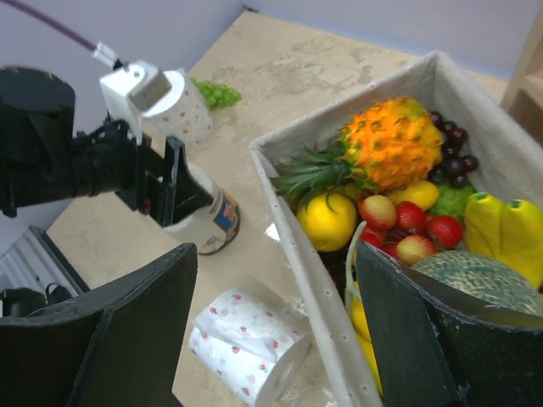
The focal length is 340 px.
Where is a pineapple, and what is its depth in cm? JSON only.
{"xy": [387, 150], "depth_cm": 33.6}
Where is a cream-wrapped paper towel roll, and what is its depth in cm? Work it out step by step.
Pixel: (242, 324)
Edge pixels: (199, 314), (291, 379)
Span in the image = √((291 - 199)² + (379 - 314)²) = 113 px
Actual span ≈ 14.3 cm
Distance = focal length × actual span / span in the image = 340 × 14.3 / 113 = 43.0 cm
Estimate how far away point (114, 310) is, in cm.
7.7
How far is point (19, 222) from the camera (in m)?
0.712
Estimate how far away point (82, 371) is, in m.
0.064
